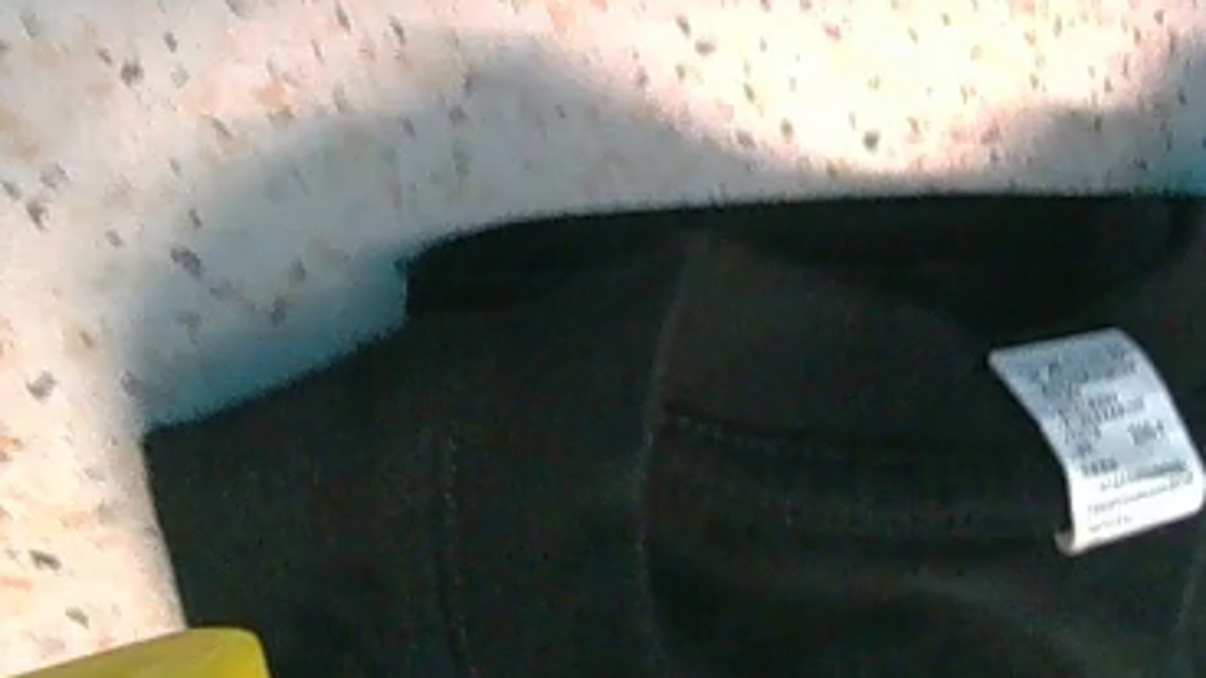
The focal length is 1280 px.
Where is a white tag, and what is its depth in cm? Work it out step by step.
Pixel: (1099, 433)
Opposite edges: (1067, 339), (1141, 532)
Apparent span = sqrt((1141 - 1067)^2 + (532 - 339)^2) = 207 px
Real span: about 2.7 cm
Distance from the camera = focal length * real span / apparent span = 1280 * 2.7 / 207 = 16.7 cm
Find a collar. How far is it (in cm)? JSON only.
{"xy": [870, 479], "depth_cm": 15.4}
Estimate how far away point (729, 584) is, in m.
0.149
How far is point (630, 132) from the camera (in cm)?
17.5
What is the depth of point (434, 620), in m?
0.136
